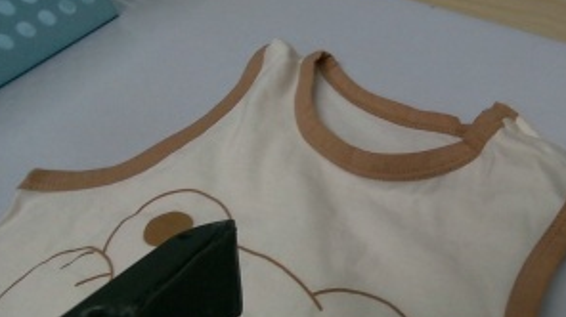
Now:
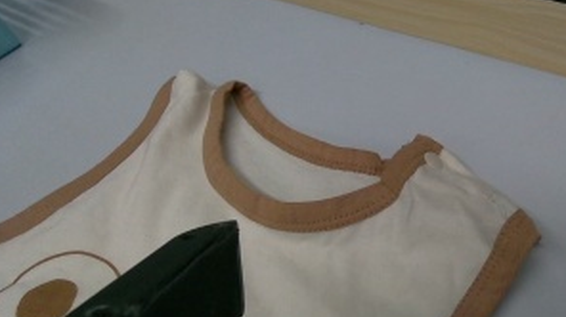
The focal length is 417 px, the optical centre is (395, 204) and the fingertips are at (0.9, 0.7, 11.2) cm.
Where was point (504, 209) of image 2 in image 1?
out of view
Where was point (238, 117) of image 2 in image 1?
[323, 83]
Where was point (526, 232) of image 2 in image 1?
out of view
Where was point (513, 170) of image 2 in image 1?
out of view
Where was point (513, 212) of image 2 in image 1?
out of view
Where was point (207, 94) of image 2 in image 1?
[296, 62]
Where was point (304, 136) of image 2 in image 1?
[389, 101]
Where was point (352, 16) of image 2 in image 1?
[424, 0]
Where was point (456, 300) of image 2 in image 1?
[533, 242]
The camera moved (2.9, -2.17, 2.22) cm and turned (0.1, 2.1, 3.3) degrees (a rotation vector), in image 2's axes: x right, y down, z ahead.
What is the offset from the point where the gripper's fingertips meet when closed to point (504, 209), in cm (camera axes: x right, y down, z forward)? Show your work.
Same point in image 1: out of view, so can't triangulate
Depth ~ 16.0 cm
Right of the camera = (x - centre x) * depth / focal length = (504 - 395) * 16.0 / 417 = 4.2 cm
Down from the camera = (y - centre y) * depth / focal length = (209 - 204) * 16.0 / 417 = 0.2 cm
Offset = (right, down, depth) - fingertips = (4.2, 0.2, 16.0) - (0.9, 0.7, 11.2) = (3.3, -0.5, 4.8) cm
Between the fingers? no
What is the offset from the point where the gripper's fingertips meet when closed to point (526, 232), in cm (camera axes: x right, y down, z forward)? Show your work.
Same point in image 1: out of view, so can't triangulate
Depth ~ 15.2 cm
Right of the camera = (x - centre x) * depth / focal length = (526 - 395) * 15.2 / 417 = 4.8 cm
Down from the camera = (y - centre y) * depth / focal length = (232 - 204) * 15.2 / 417 = 1.0 cm
Offset = (right, down, depth) - fingertips = (4.8, 1.0, 15.2) - (0.9, 0.7, 11.2) = (3.9, 0.3, 4.0) cm
Between the fingers? no
